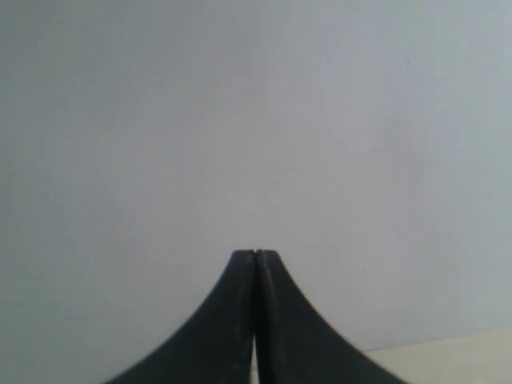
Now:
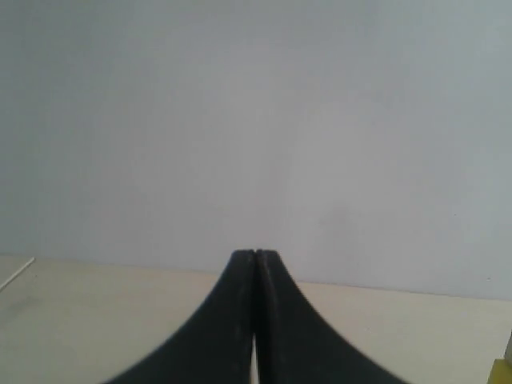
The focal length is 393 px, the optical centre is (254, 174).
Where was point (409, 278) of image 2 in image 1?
hidden
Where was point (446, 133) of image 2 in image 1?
[347, 194]
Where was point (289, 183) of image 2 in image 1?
[205, 271]
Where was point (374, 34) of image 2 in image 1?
[264, 113]
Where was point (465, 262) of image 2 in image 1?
[388, 311]
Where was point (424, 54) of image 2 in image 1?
[314, 126]
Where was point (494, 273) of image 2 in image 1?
[416, 314]
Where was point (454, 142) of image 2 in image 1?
[357, 201]
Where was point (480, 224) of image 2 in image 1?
[394, 272]
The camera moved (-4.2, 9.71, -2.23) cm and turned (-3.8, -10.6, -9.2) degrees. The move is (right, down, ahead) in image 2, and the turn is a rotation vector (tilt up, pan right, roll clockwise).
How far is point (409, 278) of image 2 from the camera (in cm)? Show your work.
In image 1: hidden, so can't triangulate
Depth: about 75.6 cm
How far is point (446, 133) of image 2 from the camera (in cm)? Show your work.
In image 1: (347, 194)
Lens distortion: small
Without the rotation = (347, 194) rotated by (3.8, 10.6, 9.2) degrees = (425, 190)
Parallax in y = 190 - 133 = 57 px
Pixels from centre = 190 - 174 = 16 px
Depth = (focal length * move down - pixels from centre * move ahead) / parallax = (393 * 9.71 - 16 * (-2.23)) / 57 = (3816.03 - (-35.68)) / 57 = 3851.71 / 57 = 67.6 cm
